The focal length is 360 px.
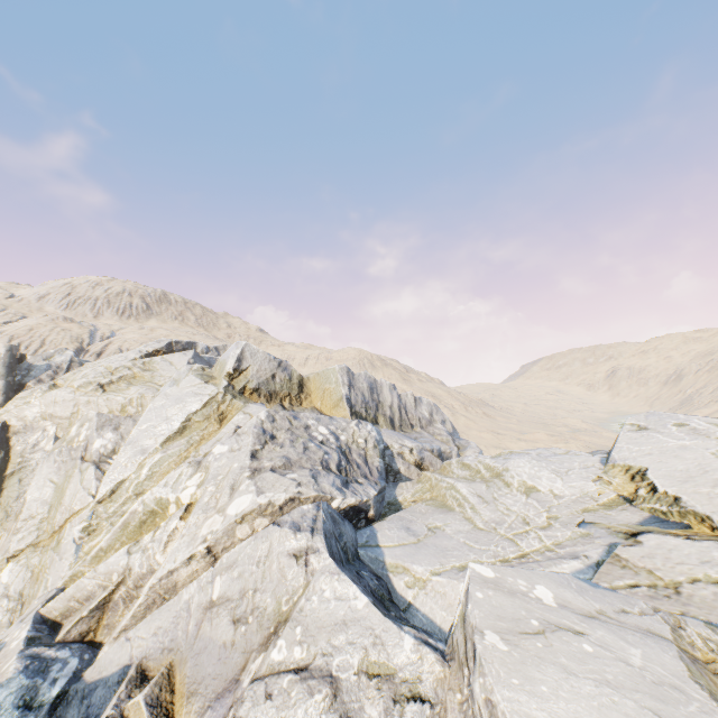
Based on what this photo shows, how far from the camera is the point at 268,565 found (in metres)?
7.51

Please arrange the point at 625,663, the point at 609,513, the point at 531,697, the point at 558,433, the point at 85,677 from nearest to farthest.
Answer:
the point at 531,697, the point at 625,663, the point at 85,677, the point at 609,513, the point at 558,433

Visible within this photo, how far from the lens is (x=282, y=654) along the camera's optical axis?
570cm

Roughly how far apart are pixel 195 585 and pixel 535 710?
7175mm

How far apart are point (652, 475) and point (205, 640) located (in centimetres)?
1145

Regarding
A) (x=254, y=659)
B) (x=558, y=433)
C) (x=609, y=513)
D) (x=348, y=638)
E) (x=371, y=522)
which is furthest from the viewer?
(x=558, y=433)

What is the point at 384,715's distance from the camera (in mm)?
4641

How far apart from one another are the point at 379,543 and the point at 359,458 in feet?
17.2

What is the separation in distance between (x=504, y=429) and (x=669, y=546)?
5234cm

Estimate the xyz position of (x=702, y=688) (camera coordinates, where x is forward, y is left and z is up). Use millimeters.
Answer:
(3939, -3773, -3613)

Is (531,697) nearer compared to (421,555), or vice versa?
(531,697)

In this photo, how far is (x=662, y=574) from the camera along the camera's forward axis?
266 inches

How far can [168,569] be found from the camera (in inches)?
337

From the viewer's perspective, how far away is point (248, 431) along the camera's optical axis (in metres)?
12.5

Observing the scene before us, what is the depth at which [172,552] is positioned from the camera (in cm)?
899

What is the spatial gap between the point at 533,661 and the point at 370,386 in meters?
20.2

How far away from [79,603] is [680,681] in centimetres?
1316

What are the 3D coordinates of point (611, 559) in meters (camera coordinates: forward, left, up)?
(7.57, -5.34, -4.22)

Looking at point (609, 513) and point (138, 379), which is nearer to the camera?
point (609, 513)

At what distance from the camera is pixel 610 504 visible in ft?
32.2

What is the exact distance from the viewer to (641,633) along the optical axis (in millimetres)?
4633

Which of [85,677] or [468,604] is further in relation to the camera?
[85,677]

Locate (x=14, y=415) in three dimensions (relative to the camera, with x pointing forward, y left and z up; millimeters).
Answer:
(24906, 23933, -3931)
